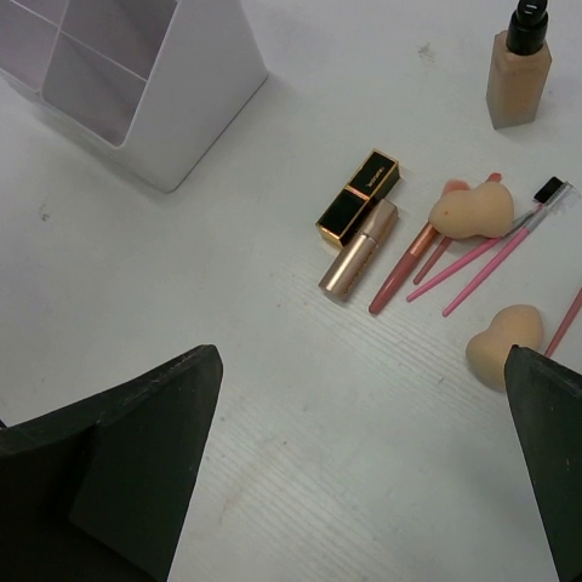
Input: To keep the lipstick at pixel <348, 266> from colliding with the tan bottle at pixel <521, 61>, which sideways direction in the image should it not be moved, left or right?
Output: Right.
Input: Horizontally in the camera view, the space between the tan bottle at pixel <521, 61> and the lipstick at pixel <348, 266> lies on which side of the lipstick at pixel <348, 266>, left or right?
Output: Right.
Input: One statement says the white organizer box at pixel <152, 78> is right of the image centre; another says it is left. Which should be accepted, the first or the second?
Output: The second.
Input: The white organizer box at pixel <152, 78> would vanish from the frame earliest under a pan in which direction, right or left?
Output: Right.
